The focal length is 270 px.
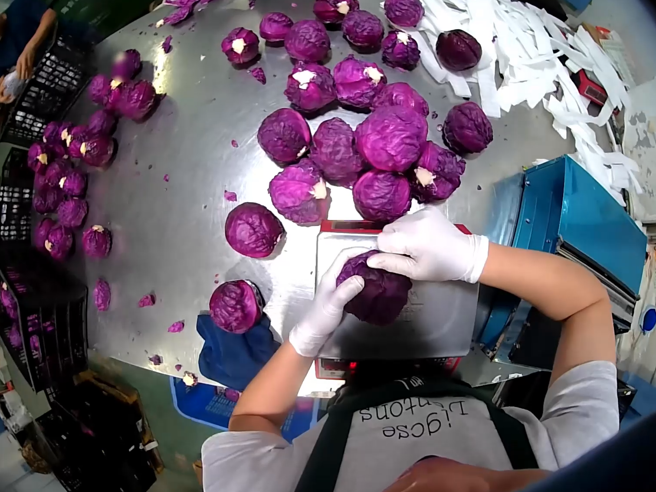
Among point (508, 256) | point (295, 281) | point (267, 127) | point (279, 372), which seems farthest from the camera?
point (295, 281)

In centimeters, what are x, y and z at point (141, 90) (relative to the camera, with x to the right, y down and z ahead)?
(-46.5, -40.1, 46.5)

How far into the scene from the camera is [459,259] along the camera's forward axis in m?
0.262

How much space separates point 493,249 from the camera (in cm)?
26.1

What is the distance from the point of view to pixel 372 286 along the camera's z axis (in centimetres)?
30.0

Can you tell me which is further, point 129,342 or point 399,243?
point 129,342

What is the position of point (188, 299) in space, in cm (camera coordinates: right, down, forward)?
(-32.8, 12.6, 56.1)

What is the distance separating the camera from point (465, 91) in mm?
496

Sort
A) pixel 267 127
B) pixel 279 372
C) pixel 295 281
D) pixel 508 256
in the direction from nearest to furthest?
pixel 508 256 < pixel 279 372 < pixel 267 127 < pixel 295 281

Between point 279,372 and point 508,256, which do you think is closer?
point 508,256

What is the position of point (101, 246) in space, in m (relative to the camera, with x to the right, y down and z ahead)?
(-0.622, 0.000, 0.537)

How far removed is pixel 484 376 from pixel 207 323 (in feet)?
2.264

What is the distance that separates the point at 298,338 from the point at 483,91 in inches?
26.65

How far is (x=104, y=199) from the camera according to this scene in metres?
0.580

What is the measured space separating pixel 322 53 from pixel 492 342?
0.748 meters

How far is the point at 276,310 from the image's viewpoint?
554mm

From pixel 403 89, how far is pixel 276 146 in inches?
10.41

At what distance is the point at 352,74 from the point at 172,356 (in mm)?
787

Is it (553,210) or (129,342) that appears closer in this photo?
(553,210)

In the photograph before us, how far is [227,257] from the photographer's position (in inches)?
21.81

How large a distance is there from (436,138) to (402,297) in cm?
40.6

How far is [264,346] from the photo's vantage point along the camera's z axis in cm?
53.1

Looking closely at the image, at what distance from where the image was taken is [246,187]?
0.546 meters
